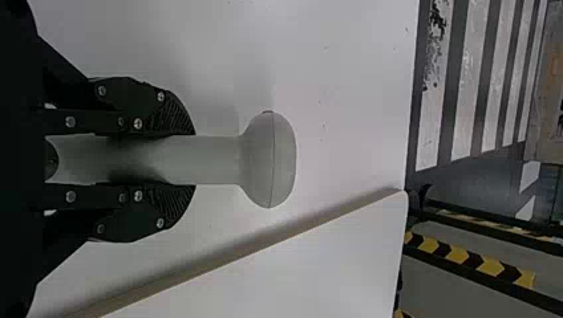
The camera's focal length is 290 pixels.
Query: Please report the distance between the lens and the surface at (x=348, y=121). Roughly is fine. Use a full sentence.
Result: The picture puts the surface at (x=348, y=121) at a depth of 0.4 m.
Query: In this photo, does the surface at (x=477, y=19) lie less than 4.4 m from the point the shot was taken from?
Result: yes
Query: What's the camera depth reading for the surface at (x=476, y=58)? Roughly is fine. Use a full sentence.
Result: From the viewpoint of this photo, the surface at (x=476, y=58) is 2.8 m away.
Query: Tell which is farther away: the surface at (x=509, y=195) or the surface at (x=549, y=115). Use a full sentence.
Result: Checking the surface at (x=509, y=195) against the surface at (x=549, y=115), the farther from the camera turns out to be the surface at (x=549, y=115).
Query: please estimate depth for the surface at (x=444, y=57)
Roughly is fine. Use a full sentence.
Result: Relative to the camera, the surface at (x=444, y=57) sits at a depth of 2.3 m.
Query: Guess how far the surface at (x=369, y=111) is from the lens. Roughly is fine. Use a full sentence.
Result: As far as I can tell, the surface at (x=369, y=111) is 0.4 m from the camera.
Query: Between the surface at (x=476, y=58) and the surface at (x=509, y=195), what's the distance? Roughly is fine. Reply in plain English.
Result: Straight-line distance, the surface at (x=476, y=58) to the surface at (x=509, y=195): 3.1 m.
